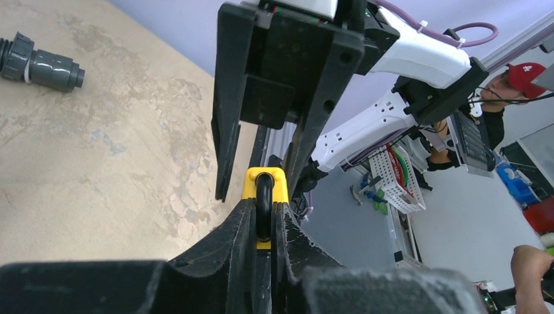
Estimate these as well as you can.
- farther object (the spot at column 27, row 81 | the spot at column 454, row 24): The spot at column 454, row 24
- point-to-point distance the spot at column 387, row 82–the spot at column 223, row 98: 69 cm
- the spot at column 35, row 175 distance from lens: 38 cm
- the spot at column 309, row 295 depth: 3 cm
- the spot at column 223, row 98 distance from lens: 19 cm
